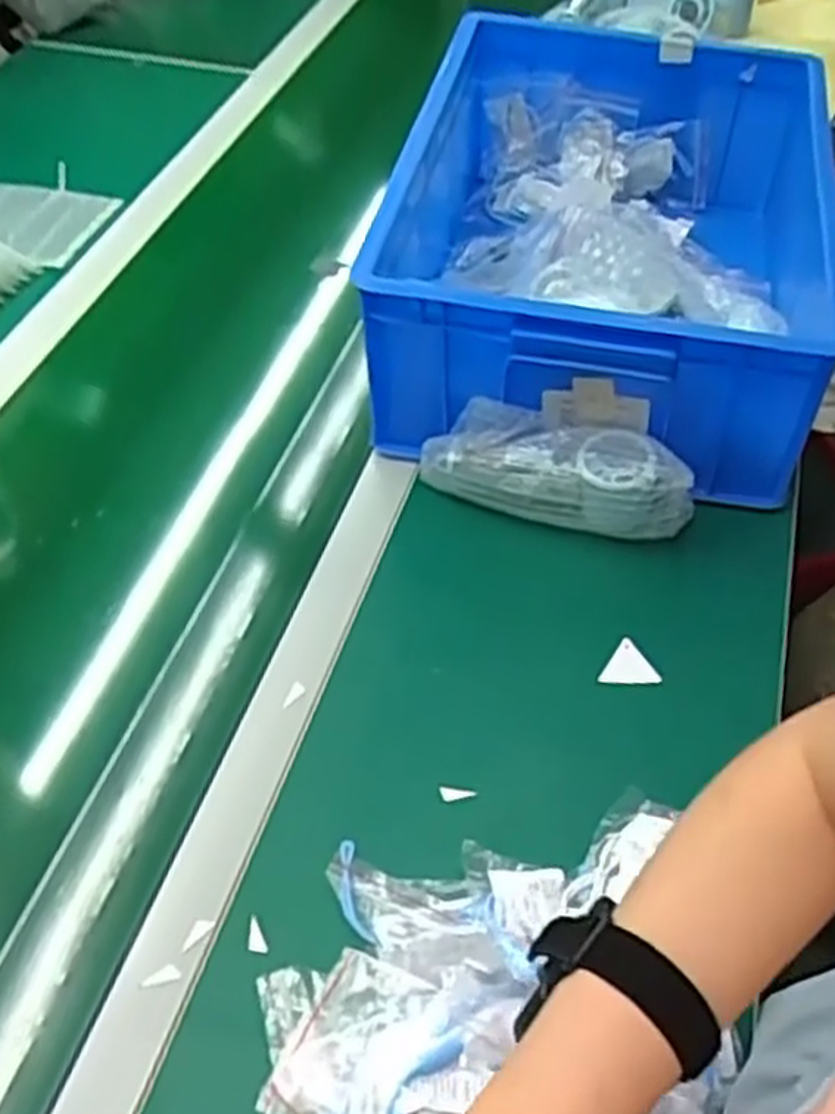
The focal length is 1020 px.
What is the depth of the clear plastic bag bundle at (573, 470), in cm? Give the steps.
Edges: (422, 448), (694, 501)
Physical size ≈ 20.8 cm
Size in the image = √((694 - 422)² + (501 - 448)²) = 277 px
Depth = focal length · physical size / size in the image = 1020 · 20.8 / 277 = 76.6 cm
